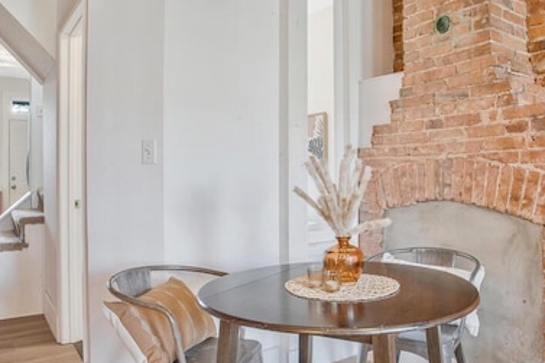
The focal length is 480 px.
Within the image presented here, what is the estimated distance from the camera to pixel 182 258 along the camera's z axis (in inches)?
102

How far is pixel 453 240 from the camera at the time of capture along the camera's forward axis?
243cm

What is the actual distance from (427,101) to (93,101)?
5.67 feet

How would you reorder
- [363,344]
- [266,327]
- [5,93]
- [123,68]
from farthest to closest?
[5,93]
[123,68]
[363,344]
[266,327]

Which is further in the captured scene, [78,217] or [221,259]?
[78,217]

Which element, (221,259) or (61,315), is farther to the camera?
(61,315)

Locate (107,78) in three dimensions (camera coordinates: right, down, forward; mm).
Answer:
(-793, -501, 2443)

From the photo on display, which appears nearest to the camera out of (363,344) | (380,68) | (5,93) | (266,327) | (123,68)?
(266,327)

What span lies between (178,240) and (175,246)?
3cm

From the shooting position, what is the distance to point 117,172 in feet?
8.06

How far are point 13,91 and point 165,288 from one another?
7368mm

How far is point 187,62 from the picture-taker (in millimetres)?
2582

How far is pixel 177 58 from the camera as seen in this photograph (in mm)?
2554

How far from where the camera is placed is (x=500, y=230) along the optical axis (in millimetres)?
2200

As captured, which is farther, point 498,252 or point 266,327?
point 498,252

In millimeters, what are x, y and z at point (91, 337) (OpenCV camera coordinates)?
(-888, 780, 2490)

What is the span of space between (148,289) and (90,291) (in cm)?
44

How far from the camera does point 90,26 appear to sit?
2414 millimetres

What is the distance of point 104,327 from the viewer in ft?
8.14

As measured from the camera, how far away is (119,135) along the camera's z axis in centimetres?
246

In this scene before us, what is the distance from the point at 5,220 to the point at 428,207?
4.07 meters

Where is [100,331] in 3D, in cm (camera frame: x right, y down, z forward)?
(-84, 75, 248)

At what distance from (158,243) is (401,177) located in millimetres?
1378
